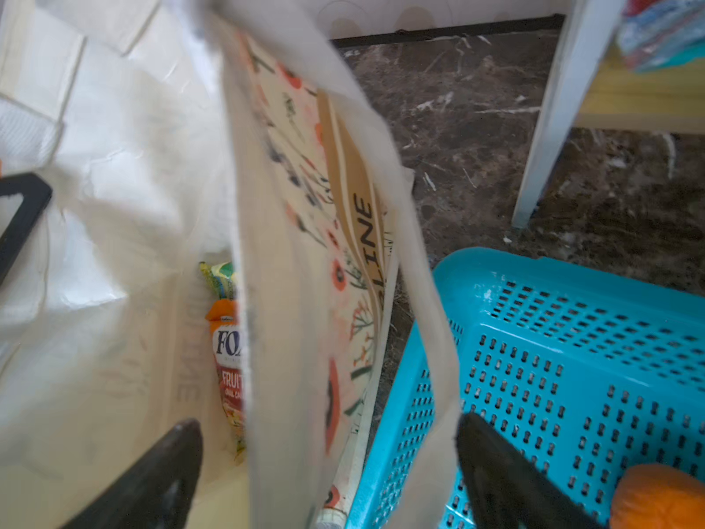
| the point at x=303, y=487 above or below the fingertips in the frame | Below. |
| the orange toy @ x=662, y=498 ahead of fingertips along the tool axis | 4.0 centimetres. |
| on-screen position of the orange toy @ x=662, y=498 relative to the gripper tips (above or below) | Below. |
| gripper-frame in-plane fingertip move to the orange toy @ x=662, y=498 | Right 21.2 centimetres and down 12.2 centimetres. |
